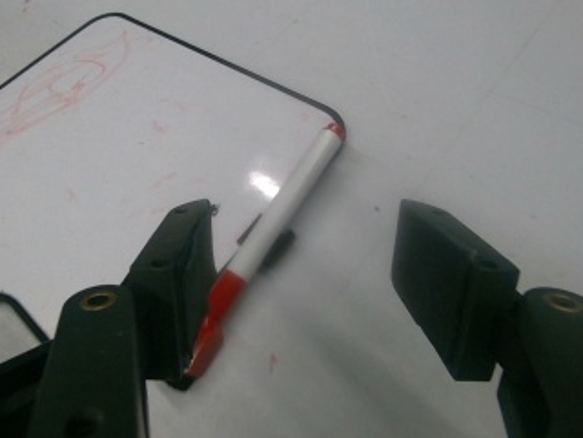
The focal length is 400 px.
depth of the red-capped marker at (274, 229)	0.162 m
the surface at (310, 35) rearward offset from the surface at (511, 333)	0.162 m
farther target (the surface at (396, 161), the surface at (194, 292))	the surface at (396, 161)
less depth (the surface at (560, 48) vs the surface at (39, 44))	the surface at (560, 48)
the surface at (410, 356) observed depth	0.140 m
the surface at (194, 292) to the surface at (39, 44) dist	0.270 m
